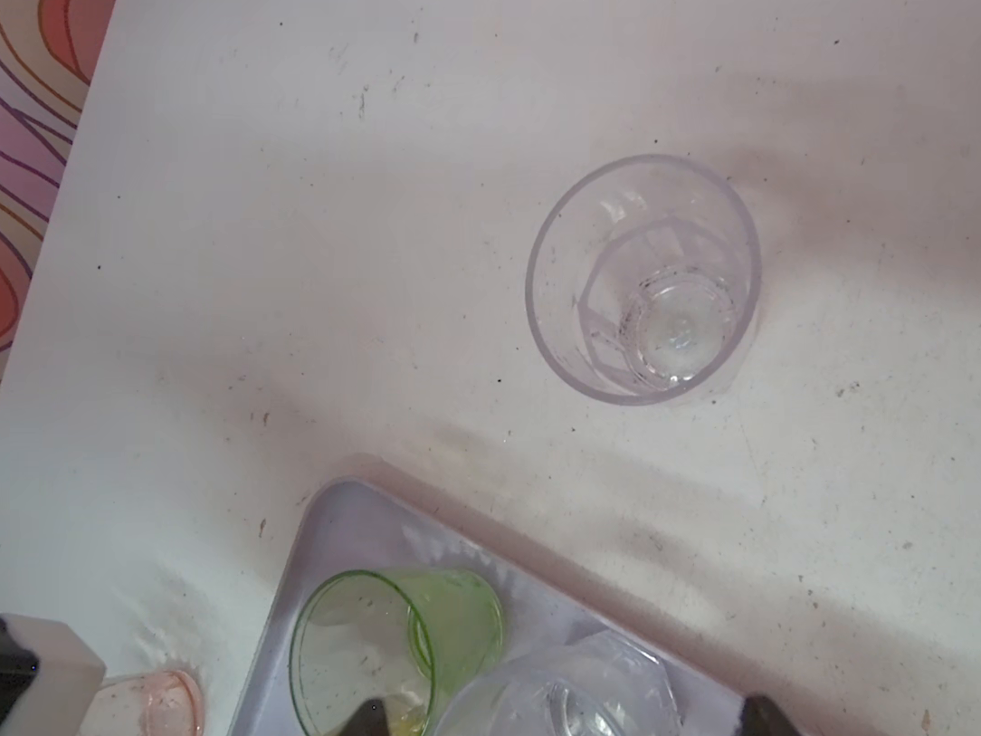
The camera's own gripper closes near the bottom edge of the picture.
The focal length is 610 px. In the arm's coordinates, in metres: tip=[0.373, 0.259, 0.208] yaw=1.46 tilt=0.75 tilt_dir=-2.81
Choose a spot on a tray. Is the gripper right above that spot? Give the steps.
Tray: at (363, 528)
Where the gripper would land: (722, 593)
Offset right in the picture: about -0.200 m
Offset up in the picture: about 0.023 m
Picture right, in the arm's axes = (cos(yaw), sin(yaw)) = (cos(1.46), sin(1.46)) = (0.111, 0.994)
Picture up, in the arm's axes = (-sin(yaw), cos(yaw)) = (-0.994, 0.111)
Move = offset right * picture right + offset up * picture up = -0.200 * (0.111, 0.994) + 0.023 * (-0.994, 0.111) = (-0.045, -0.196) m
Target = tip + move = (0.373, 0.259) + (-0.045, -0.196) = (0.328, 0.063) m
Distance to move = sqrt((-0.045)^2 + (-0.196)^2) = 0.201 m
Lined up (within 0.02 m)? 0.201 >= 0.02, so no
